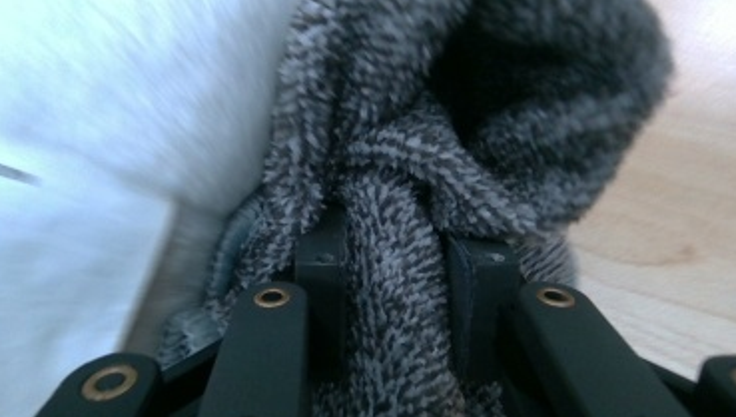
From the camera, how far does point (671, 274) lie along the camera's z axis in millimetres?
136

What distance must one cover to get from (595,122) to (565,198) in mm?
16

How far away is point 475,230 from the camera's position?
0.084 metres

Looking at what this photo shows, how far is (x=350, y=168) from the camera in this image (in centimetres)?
8.9

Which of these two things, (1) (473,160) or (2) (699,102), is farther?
(2) (699,102)

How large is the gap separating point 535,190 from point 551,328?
0.107ft

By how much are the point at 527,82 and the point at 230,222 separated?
0.216 ft

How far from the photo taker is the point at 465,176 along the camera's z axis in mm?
82

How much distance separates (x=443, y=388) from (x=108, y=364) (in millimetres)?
54

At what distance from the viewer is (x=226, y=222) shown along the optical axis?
9.0cm

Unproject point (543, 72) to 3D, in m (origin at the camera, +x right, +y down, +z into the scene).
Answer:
(0.033, -0.026, 0.083)

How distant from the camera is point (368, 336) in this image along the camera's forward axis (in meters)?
0.079

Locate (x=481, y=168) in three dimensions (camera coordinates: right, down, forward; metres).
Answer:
(0.022, -0.008, 0.084)

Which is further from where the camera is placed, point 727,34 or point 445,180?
point 727,34

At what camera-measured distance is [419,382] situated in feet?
0.248

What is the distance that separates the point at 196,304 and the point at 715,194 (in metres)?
0.160

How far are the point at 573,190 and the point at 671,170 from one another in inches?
3.43

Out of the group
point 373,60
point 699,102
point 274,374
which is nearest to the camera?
point 274,374

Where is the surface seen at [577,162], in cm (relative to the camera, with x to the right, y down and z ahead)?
(4.1, -0.9, 8.6)

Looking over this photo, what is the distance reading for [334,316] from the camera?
7.5 centimetres

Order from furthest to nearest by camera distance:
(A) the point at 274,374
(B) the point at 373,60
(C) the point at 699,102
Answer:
(C) the point at 699,102, (B) the point at 373,60, (A) the point at 274,374

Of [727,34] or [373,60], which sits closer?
[373,60]

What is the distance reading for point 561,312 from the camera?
6.8 centimetres
